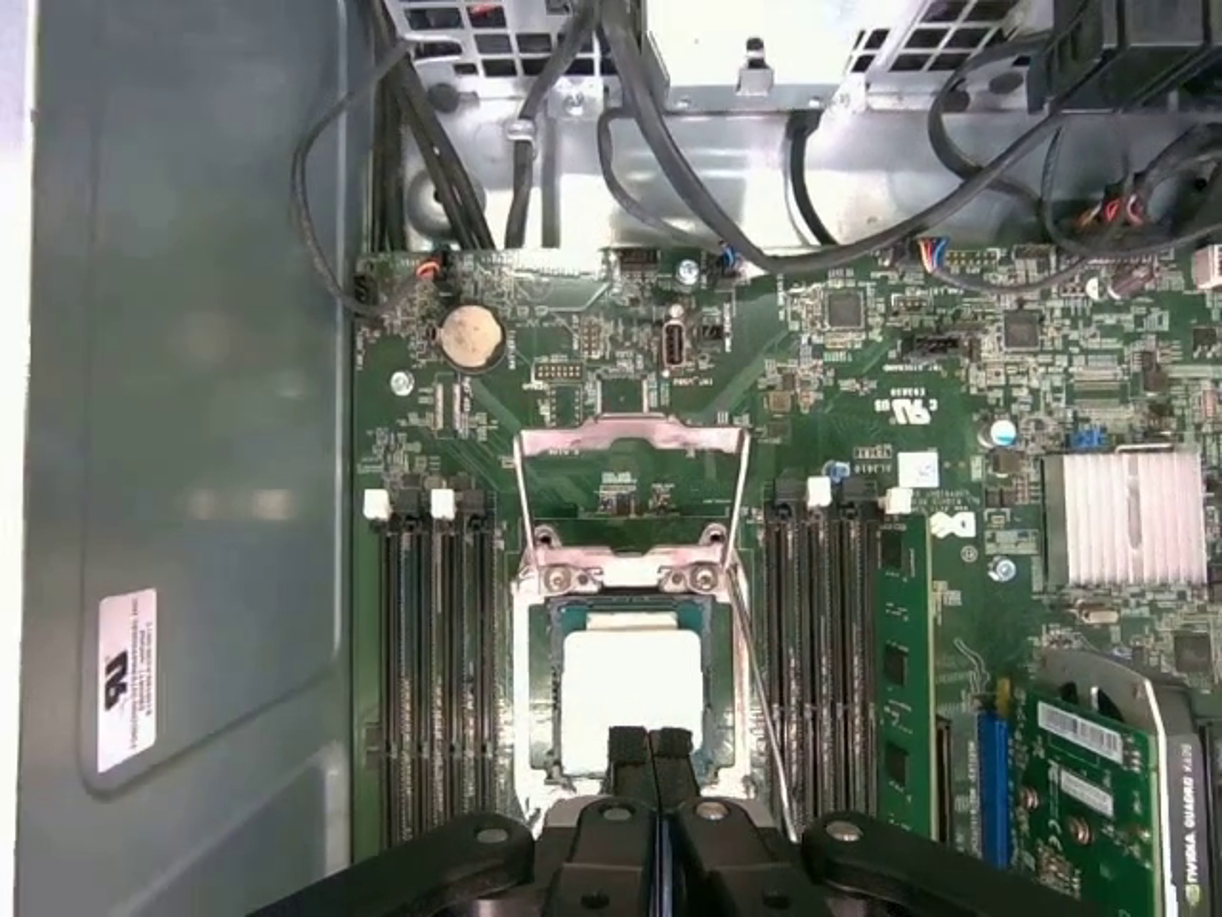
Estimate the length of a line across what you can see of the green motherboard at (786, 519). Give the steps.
Real size ≈ 17.3 cm
Edges: (782, 815), (790, 278)
Apparent size = √((790 - 782)² + (815 - 278)²) = 537 px
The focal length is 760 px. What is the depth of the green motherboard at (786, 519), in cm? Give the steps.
Depth = focal length × real size / apparent size = 760 × 17.3 / 537 = 24.5 cm
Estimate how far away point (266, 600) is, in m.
0.19
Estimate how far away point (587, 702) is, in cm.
23.5
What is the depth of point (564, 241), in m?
0.27
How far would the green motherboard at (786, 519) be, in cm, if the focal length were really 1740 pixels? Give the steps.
Depth = focal length × real size / apparent size = 1740 × 17.3 / 537 = 56.1 cm
